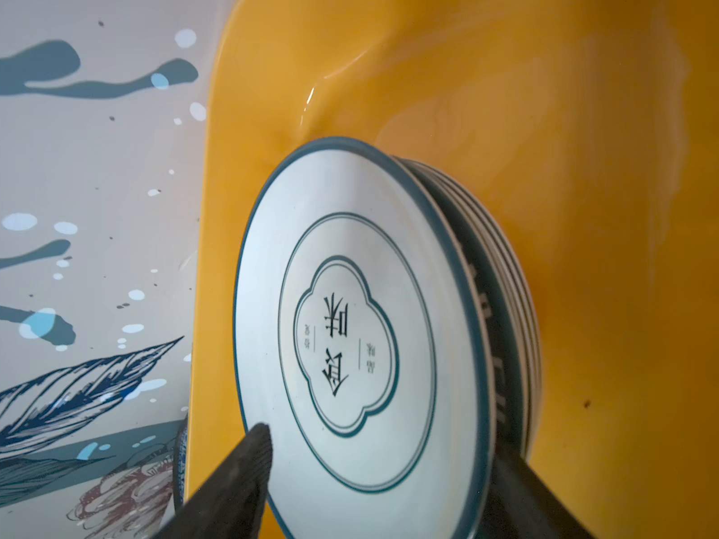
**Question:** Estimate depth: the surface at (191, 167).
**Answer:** 229 millimeters from the camera.

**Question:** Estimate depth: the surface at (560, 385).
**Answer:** 115 millimeters from the camera.

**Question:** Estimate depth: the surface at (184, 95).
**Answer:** 200 millimeters from the camera.

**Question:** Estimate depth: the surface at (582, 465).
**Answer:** 110 millimeters from the camera.

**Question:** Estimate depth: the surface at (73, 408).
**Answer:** 310 millimeters from the camera.

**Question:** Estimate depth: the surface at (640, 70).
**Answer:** 100 millimeters from the camera.

